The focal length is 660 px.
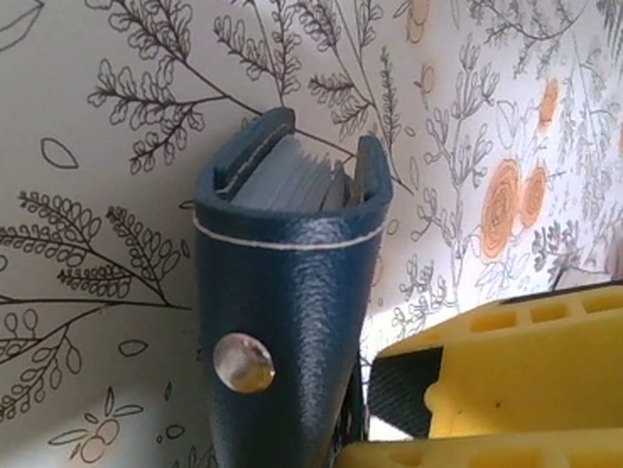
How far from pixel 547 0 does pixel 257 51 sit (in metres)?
0.172

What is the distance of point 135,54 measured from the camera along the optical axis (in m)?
0.103

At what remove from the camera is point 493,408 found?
0.472ft

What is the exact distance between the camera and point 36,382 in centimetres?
9.7

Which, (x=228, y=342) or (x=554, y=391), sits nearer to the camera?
(x=228, y=342)

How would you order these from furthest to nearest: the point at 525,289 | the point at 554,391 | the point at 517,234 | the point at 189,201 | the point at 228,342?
the point at 525,289 > the point at 517,234 > the point at 554,391 > the point at 189,201 > the point at 228,342

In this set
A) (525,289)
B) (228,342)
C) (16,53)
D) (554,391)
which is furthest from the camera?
(525,289)

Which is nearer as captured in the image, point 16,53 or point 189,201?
point 16,53

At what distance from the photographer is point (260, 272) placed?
2.50 inches

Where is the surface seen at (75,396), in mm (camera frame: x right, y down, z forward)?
(-39, 27, 103)

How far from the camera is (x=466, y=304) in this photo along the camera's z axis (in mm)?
253

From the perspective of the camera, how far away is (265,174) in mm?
97

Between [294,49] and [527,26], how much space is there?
13.9 cm

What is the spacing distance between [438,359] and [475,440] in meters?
0.044

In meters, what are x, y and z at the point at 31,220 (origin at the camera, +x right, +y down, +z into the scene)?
(-0.040, -0.002, 0.092)

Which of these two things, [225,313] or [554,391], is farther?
[554,391]

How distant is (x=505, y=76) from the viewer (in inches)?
9.37

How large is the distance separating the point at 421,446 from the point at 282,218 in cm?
5.6

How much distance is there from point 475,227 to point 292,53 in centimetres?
12.8

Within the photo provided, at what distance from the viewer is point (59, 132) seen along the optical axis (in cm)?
9.4

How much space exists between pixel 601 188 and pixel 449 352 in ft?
0.988

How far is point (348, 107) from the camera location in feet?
0.515

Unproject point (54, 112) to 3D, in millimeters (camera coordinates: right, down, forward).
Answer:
(-37, -17, 92)
